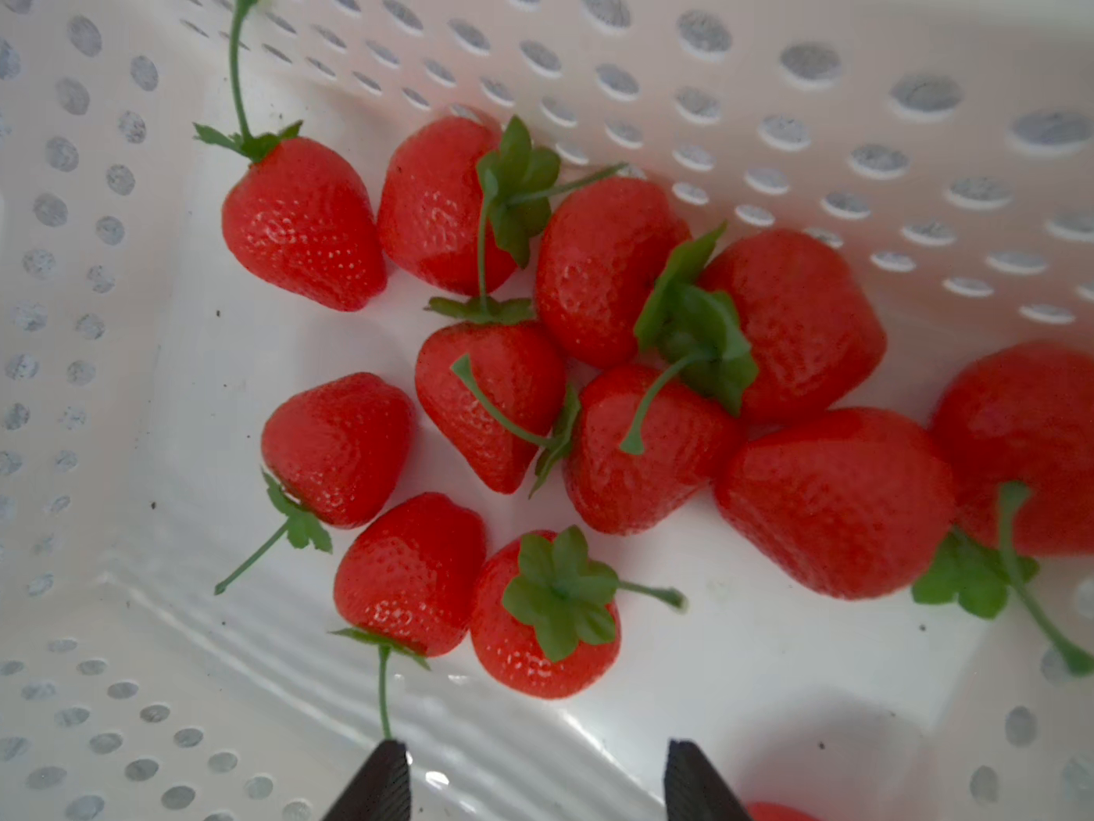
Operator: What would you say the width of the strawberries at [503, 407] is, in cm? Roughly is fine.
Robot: Roughly 3 cm
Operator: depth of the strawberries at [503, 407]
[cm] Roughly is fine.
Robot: Roughly 13 cm
